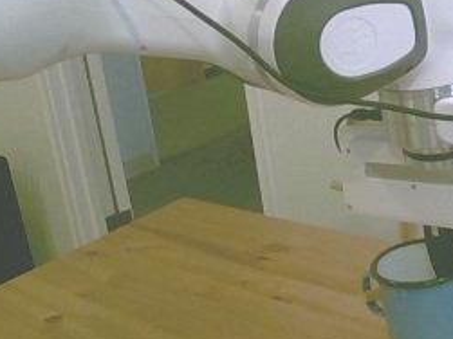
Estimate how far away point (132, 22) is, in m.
0.52
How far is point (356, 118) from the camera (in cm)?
60.7
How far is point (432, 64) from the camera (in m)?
0.51
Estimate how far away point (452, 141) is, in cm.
51.4
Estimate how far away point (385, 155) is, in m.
0.58
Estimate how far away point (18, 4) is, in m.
0.38
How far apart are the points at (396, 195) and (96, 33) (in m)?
0.27
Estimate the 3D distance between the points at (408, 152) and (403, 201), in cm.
5.3
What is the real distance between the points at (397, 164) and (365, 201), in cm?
5.2
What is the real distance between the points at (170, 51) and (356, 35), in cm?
15.9
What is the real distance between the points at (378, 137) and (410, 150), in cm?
3.7
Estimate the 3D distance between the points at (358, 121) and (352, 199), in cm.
7.0
